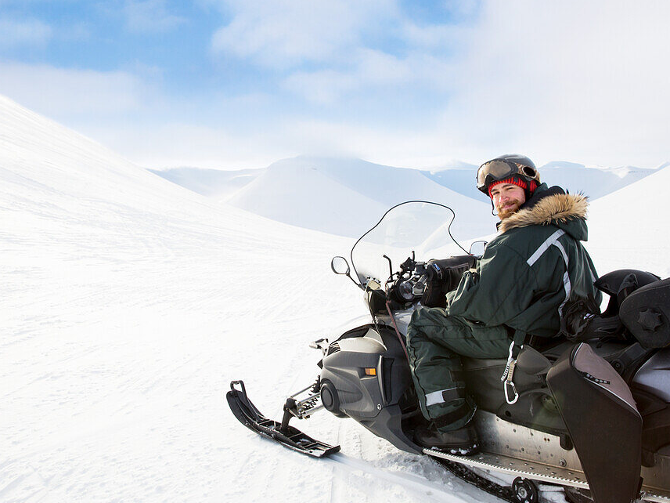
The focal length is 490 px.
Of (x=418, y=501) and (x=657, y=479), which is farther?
(x=418, y=501)

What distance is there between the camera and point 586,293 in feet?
8.28

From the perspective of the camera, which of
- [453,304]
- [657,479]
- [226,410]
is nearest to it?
[657,479]

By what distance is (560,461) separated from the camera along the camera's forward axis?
92.3 inches

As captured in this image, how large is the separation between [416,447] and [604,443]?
3.77ft

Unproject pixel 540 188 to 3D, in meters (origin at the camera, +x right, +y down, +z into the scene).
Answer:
(1.09, -0.33, 2.65)

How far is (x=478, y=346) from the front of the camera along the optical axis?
2.62m

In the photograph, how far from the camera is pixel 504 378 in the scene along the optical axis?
241 centimetres

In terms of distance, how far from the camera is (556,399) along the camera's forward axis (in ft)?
6.69

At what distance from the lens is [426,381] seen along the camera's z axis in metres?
2.70

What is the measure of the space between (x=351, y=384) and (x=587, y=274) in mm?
1475

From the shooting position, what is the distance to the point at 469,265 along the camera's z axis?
3164 mm

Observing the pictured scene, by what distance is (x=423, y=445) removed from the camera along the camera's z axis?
2.84m

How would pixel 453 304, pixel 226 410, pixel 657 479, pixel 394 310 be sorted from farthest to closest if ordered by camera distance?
pixel 226 410, pixel 394 310, pixel 453 304, pixel 657 479

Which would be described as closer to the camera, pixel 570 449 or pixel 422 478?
pixel 570 449

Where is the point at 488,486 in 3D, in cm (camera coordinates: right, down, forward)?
(83, 128, 269)

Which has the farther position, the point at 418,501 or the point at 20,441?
the point at 20,441

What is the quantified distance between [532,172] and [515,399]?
3.94ft

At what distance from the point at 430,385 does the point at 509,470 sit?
0.54 meters

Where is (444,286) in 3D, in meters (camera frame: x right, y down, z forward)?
(0.66, 0.21, 3.00)

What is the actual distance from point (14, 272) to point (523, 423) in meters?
9.72

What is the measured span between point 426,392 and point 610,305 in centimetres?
101

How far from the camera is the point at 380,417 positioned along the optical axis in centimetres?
294
